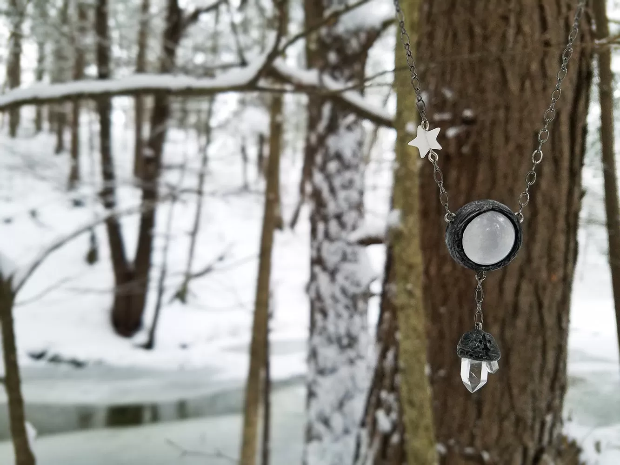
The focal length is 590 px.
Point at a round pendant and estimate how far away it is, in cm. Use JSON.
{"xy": [484, 235], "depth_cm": 17.7}
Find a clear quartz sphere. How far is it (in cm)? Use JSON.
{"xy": [489, 238], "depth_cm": 17.7}
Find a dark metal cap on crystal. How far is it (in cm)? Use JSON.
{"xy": [478, 347], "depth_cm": 18.3}
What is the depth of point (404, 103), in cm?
24.4
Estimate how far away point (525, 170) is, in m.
0.27
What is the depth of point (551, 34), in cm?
27.4
